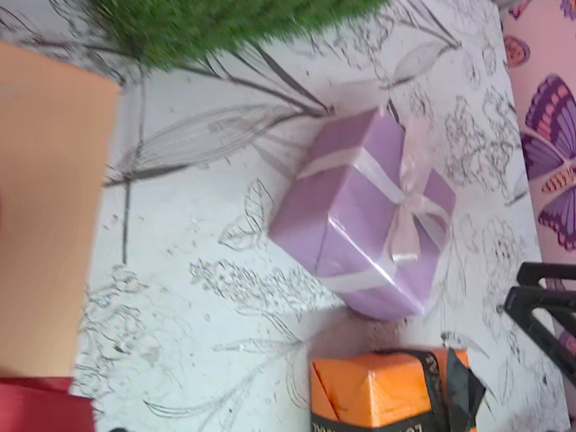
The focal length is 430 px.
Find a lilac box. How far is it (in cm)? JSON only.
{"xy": [355, 209], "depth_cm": 33.2}
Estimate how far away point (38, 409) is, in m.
0.136
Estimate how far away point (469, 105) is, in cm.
65.5
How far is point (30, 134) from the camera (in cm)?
15.0
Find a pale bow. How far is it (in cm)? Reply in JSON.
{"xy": [408, 209], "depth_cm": 37.1}
